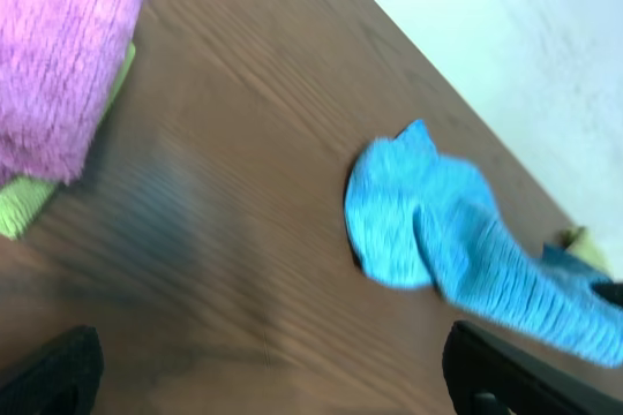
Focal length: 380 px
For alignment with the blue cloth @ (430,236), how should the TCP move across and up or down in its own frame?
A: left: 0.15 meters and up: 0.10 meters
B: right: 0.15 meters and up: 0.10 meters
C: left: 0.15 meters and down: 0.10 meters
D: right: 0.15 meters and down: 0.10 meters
D
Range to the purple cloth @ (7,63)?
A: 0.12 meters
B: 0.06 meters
A
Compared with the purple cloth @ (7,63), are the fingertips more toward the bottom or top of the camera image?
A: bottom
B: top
A
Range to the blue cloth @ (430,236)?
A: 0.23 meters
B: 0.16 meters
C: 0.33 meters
C
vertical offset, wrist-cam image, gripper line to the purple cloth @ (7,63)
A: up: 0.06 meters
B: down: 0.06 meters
A
